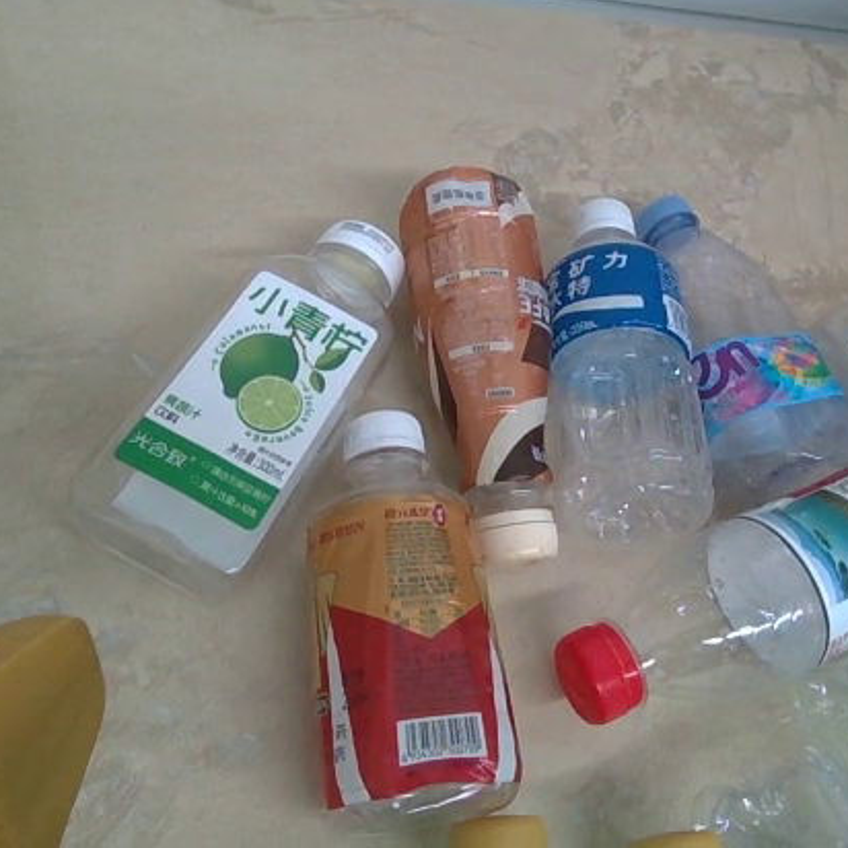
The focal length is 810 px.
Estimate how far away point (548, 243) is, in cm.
42.6
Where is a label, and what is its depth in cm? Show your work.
Pixel: (237, 420)
Edge pixels: (188, 360), (318, 435)
Size in the image = sqrt((318 - 188)**2 + (435 - 360)**2) = 150 px
True size ~ 5.3 cm
Depth = focal length * true size / size in the image = 810 * 5.3 / 150 = 28.6 cm
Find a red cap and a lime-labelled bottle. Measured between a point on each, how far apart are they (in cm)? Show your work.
Red cap: pixel (597, 667), depth ~ 27.4 cm
Lime-labelled bottle: pixel (196, 476), depth ~ 25.9 cm
Difference in the image plane ~ 14.8 cm
Depth difference = 27.4 - 25.9 = 1.5 cm
Straight-line distance = sqrt(difference in the image plane**2 + depth difference**2) = sqrt(14.8**2 + 1.5**2) = 14.9 cm
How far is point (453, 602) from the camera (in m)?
0.247
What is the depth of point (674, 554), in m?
0.324
